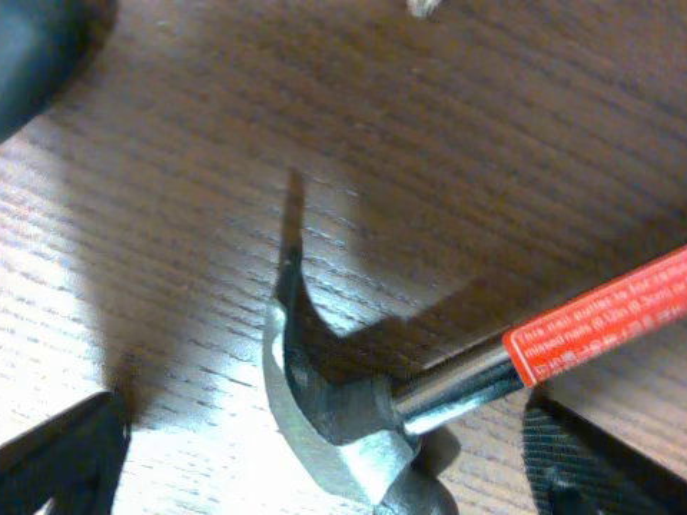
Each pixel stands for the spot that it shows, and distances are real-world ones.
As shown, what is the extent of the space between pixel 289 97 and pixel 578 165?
0.152ft

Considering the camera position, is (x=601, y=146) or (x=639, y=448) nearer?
(x=601, y=146)

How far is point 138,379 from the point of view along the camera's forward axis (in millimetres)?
92

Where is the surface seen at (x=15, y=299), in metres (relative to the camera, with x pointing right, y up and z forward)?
(-0.061, -0.008, 0.084)

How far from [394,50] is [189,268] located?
0.049 meters

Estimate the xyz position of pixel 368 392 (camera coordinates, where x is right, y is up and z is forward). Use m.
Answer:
(0.004, -0.024, 0.083)

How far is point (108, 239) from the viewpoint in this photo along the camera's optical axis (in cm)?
7.9

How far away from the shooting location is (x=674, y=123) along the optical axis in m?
0.071

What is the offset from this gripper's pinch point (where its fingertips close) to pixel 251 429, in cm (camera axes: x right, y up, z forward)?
(-1.6, -0.3, 0.3)

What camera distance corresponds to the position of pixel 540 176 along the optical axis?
0.075m

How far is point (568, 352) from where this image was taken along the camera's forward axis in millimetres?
74

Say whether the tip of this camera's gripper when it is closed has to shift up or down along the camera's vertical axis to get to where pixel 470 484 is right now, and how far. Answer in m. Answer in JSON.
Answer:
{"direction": "down", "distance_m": 0.017}

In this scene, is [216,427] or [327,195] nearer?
[327,195]

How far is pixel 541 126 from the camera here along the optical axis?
0.072 m

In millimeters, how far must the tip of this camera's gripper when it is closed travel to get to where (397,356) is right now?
21

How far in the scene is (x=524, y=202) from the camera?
7.7 centimetres

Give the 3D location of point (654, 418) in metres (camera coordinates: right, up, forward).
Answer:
(0.064, -0.033, 0.097)

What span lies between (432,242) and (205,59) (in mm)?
46

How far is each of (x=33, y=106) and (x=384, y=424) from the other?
0.238 ft

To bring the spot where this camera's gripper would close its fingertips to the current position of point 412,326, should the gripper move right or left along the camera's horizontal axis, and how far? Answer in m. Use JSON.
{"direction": "right", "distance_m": 0.017}

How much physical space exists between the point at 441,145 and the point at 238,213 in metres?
0.035

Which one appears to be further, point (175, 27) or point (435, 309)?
point (435, 309)

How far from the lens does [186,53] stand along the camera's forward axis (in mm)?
67

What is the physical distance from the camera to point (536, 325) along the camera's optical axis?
0.076 metres

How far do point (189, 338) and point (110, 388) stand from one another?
0.022 m
